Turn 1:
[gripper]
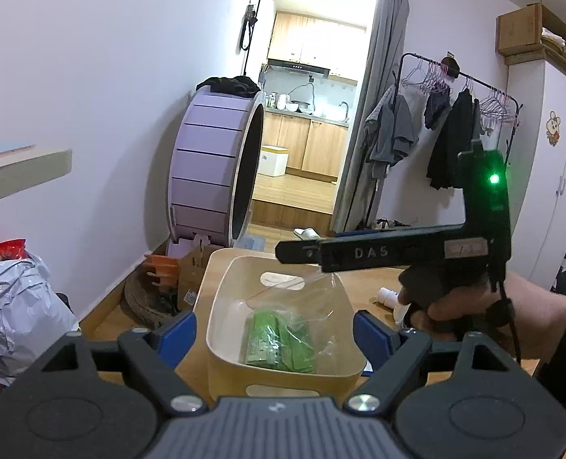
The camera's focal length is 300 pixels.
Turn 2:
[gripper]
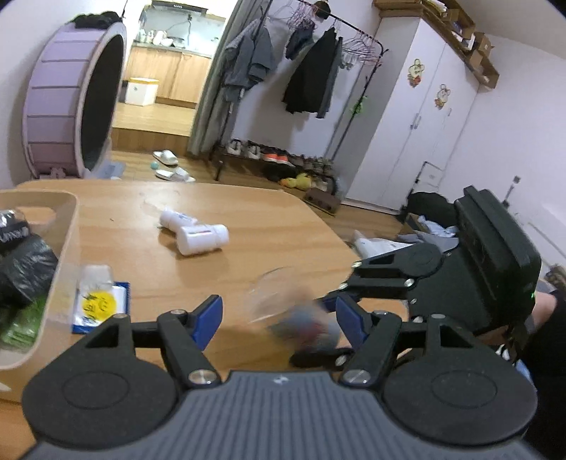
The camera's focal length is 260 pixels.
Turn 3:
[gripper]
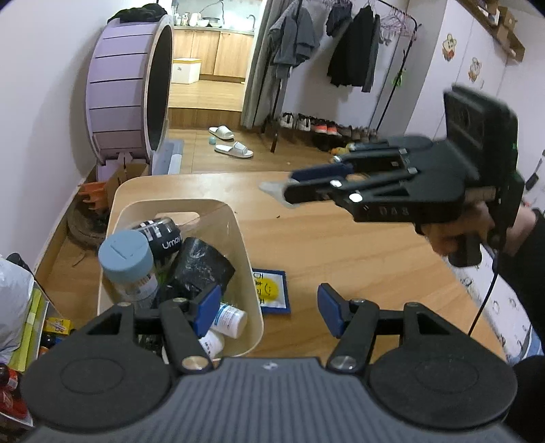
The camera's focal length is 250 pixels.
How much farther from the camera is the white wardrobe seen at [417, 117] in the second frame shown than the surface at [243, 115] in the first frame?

698 mm

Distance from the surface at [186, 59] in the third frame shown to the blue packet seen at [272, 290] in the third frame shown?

3140 mm

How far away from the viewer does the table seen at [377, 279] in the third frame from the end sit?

521 mm

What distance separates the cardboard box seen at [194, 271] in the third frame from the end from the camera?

989 mm

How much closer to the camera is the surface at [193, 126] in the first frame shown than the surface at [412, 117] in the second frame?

718 mm

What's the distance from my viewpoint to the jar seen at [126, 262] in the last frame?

172 mm

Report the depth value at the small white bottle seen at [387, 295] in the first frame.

426 mm

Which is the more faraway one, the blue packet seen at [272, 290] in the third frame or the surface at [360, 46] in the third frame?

The surface at [360, 46] in the third frame

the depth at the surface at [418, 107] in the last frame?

1572 mm

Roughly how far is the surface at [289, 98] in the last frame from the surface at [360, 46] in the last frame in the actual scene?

707 mm

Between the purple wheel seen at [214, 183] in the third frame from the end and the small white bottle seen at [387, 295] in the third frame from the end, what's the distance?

820 mm

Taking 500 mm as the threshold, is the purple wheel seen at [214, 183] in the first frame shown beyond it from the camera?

Yes

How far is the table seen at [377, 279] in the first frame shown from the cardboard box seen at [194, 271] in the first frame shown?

664 mm

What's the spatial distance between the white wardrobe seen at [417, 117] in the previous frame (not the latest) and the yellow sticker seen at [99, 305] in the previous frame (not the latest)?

2327 mm

